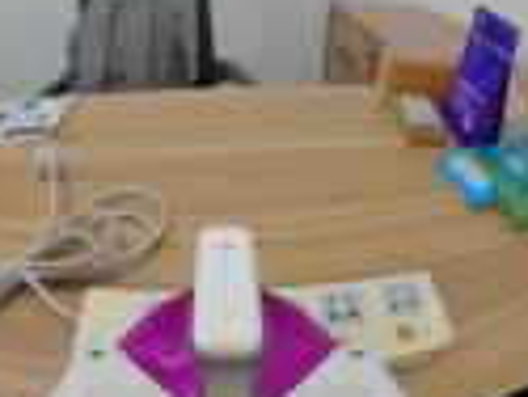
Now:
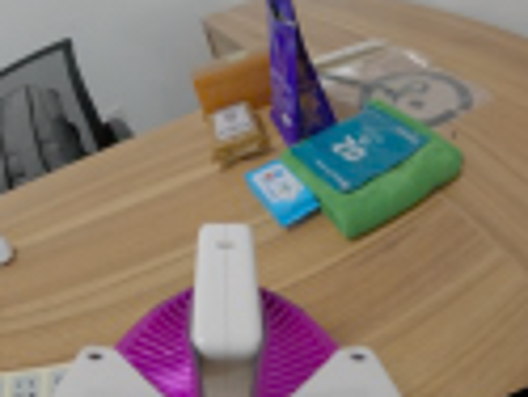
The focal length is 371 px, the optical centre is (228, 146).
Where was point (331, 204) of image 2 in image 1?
[509, 200]
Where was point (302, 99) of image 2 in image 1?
[485, 113]
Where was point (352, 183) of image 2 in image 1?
[522, 189]
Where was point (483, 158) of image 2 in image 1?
out of view
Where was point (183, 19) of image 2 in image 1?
out of view
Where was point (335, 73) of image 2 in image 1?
hidden
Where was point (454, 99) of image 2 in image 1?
out of view
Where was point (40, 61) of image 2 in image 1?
out of view
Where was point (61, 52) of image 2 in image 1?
out of view
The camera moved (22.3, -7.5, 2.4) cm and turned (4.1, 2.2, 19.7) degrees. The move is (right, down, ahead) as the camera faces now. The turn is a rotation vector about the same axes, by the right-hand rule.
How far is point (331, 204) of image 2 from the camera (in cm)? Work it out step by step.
Match in image 1: (509, 200)
Lens distortion: too large to triangulate
Depth by eye ≈ 31.0 cm
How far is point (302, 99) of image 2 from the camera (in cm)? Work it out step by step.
Match in image 1: (485, 113)
Lens distortion: too large to triangulate
Depth by eye ≈ 40.0 cm
